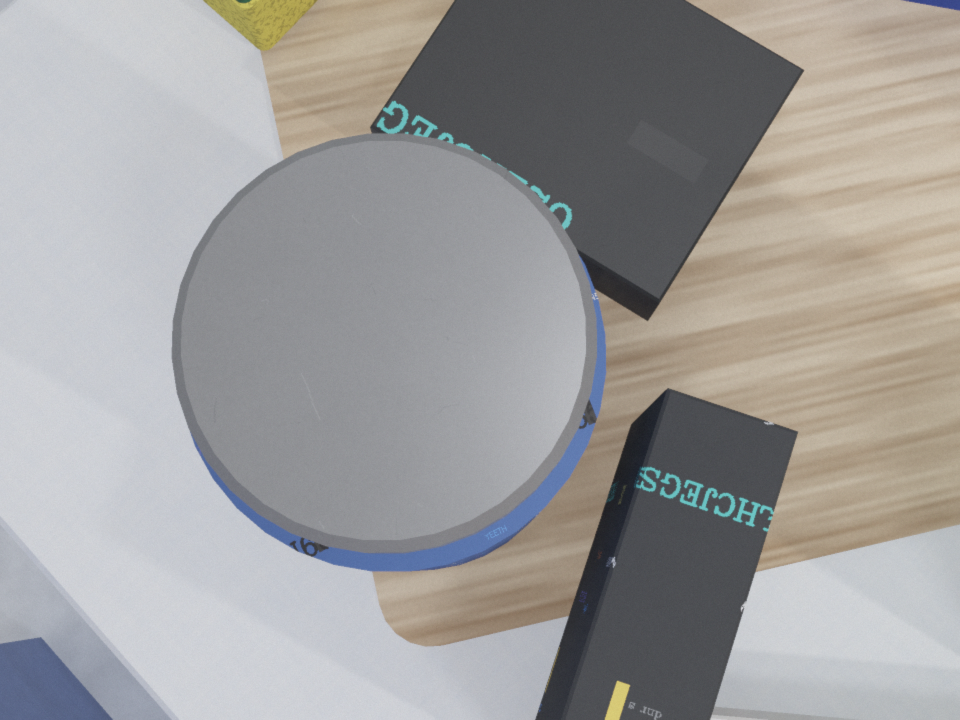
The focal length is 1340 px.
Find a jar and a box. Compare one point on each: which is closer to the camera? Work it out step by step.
Jar: at (388, 353), depth ≈ 22.1 cm
Box: at (601, 119), depth ≈ 34.5 cm
Depths: 22.1 < 34.5
Closer: jar
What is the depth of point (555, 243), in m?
0.224
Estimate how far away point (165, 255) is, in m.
0.369
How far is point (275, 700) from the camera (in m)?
0.351
